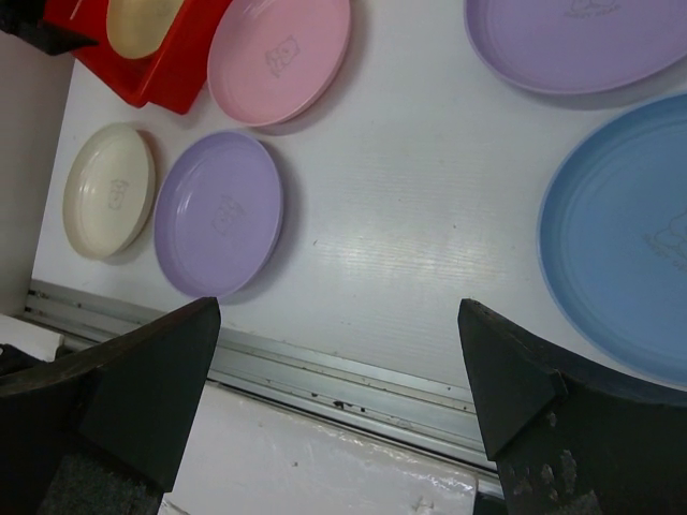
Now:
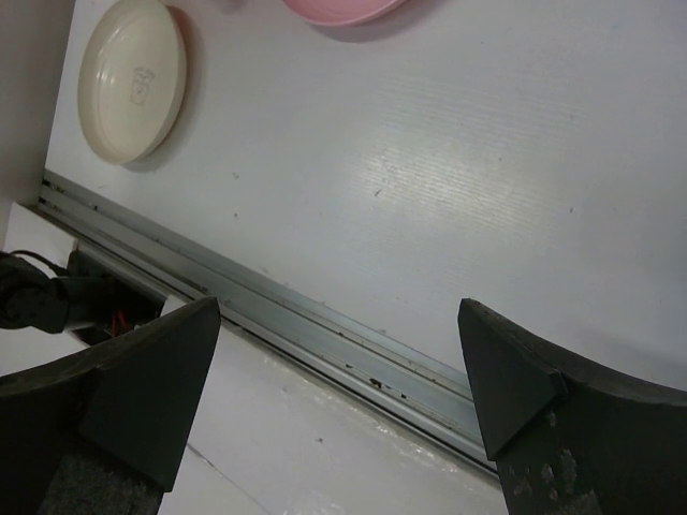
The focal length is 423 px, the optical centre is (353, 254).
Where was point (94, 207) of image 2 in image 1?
[78, 305]
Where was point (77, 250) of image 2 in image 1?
[63, 345]
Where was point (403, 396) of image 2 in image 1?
[362, 410]
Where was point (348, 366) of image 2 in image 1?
[313, 394]
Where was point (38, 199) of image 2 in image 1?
[24, 308]
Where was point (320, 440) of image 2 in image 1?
[296, 464]
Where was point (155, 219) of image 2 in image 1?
[135, 302]
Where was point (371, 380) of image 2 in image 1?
[335, 402]
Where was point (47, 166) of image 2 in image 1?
[34, 277]
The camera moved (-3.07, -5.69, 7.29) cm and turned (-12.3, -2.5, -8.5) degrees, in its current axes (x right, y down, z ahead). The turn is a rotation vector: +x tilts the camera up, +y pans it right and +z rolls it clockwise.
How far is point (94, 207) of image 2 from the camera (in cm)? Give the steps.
Match in image 1: (78, 305)
Lens distortion: small
With the camera's turn undone = (78, 305) rotated by (12.3, 2.5, 8.5) degrees = (104, 175)
Disparity in y = 175 - 207 = -32 px
Pixels from centre = 175 - 254 = -79 px
Depth = (focal length * move down - pixels from centre * move ahead) / disparity = (423 * (-5.69) - (-79) * 7.29) / (-32) = (-2406.87 - (-575.91)) / (-32) = -1830.96 / (-32) = 57.2 cm
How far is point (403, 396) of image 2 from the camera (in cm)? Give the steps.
Match in image 1: (362, 410)
Lens distortion: small
With the camera's turn undone = (362, 410) rotated by (12.3, 2.5, 8.5) degrees = (364, 314)
Disparity in y = 314 - 396 = -82 px
Pixels from centre = 314 - 254 = 60 px
Depth = (focal length * move down - pixels from centre * move ahead) / disparity = (423 * (-5.69) - 60 * 7.29) / (-82) = (-2406.87 - 437.4) / (-82) = -2844.27 / (-82) = 34.7 cm
